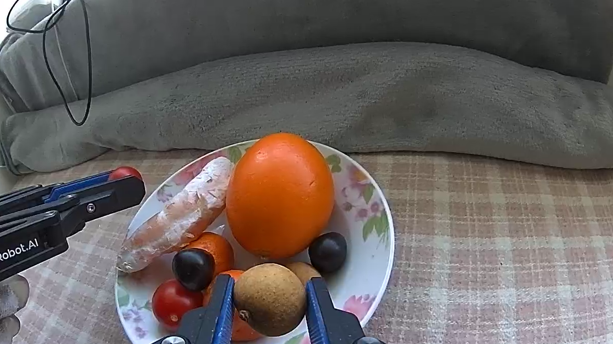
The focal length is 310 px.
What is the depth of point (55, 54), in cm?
30.2
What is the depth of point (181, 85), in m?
0.276
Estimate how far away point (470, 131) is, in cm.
20.0
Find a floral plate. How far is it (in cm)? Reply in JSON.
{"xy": [381, 210], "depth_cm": 17.1}
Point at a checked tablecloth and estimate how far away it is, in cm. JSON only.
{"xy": [493, 251], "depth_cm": 16.5}
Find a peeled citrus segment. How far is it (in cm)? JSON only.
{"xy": [183, 210], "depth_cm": 18.1}
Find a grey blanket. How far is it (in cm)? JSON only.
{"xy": [341, 98], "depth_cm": 23.5}
